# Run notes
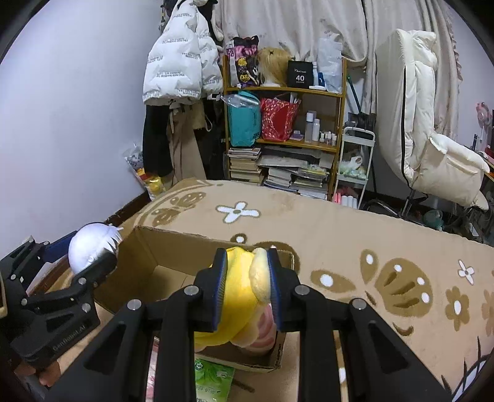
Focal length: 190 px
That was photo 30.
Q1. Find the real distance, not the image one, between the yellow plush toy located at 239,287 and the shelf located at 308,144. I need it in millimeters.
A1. approximately 1093 millimeters

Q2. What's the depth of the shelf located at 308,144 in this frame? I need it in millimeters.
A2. approximately 1045 millimeters

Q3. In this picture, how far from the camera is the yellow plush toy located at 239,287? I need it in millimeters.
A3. approximately 98 millimeters

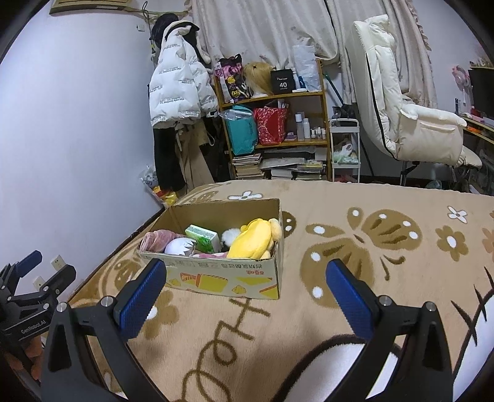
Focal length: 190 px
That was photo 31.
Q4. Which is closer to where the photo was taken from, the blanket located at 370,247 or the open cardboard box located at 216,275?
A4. the open cardboard box

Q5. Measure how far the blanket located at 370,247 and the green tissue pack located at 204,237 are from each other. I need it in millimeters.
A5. approximately 351 millimeters

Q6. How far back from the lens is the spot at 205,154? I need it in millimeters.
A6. approximately 1331 millimeters

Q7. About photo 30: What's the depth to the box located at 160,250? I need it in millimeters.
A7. approximately 296 millimeters

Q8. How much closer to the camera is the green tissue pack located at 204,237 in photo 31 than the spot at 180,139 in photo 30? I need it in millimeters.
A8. 710 millimeters

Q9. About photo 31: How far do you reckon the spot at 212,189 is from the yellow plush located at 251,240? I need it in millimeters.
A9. approximately 539 millimeters

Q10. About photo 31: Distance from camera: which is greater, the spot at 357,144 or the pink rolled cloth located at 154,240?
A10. the spot at 357,144

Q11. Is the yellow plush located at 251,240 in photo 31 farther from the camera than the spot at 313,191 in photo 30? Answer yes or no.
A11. no

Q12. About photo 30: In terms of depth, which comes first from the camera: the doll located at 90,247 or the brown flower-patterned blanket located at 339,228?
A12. the doll

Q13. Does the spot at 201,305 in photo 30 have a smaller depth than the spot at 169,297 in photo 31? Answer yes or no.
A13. yes

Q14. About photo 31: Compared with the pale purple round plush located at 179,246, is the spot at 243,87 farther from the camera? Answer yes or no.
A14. yes

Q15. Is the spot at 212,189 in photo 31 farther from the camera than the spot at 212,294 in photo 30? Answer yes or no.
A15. yes

